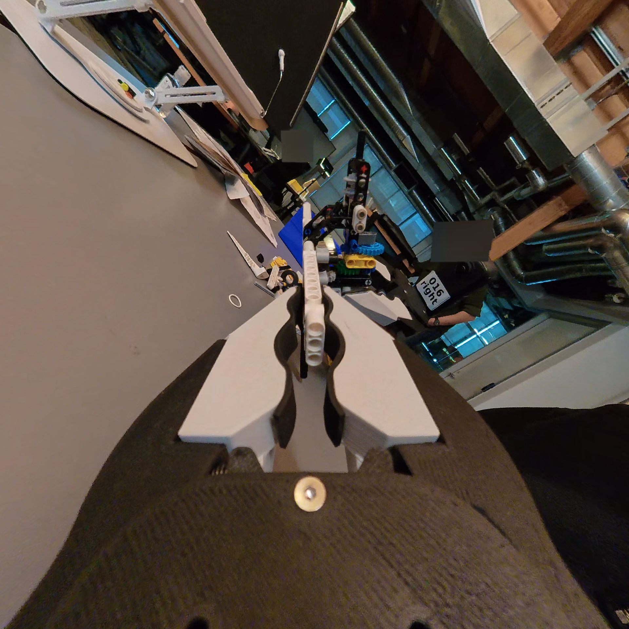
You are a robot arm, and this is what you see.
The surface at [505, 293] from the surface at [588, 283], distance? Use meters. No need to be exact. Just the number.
1.8
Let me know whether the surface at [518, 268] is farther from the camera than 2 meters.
Yes
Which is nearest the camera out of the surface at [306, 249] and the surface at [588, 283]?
surface at [306, 249]
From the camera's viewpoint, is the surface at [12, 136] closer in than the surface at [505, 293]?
Yes
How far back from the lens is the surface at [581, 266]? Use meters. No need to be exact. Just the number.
2.9
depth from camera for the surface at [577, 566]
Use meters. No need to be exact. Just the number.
0.2
